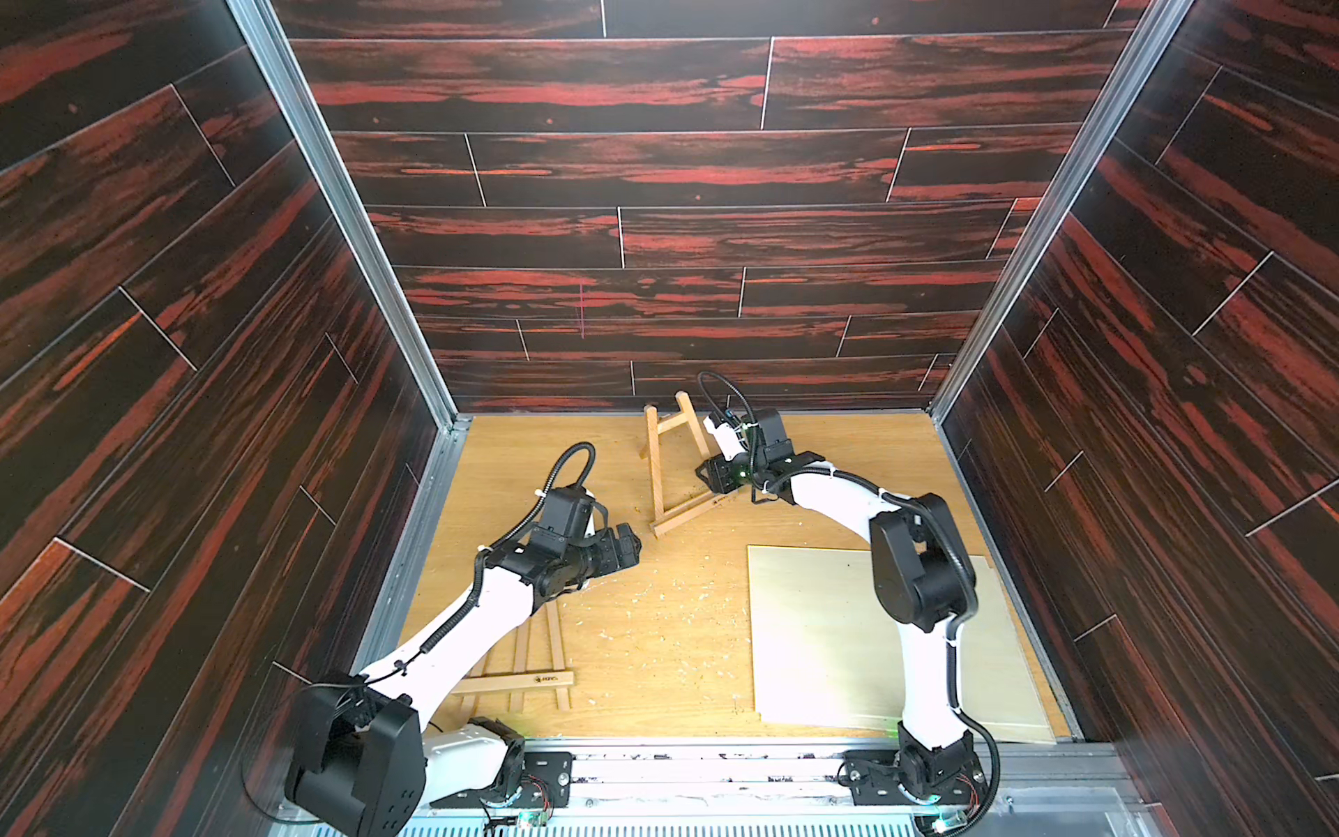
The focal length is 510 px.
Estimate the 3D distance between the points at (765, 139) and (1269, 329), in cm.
65.7
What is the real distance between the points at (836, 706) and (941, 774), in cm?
19.3
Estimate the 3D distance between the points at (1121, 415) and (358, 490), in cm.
123.5
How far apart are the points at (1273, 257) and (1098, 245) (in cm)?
26.0
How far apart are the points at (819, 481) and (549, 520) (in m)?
0.362
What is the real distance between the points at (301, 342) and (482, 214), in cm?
35.4
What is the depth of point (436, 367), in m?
1.144
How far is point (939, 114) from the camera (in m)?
0.762
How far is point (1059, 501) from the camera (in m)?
0.864
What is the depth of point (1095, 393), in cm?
78.7
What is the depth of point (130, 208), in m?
0.528
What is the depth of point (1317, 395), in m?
0.520
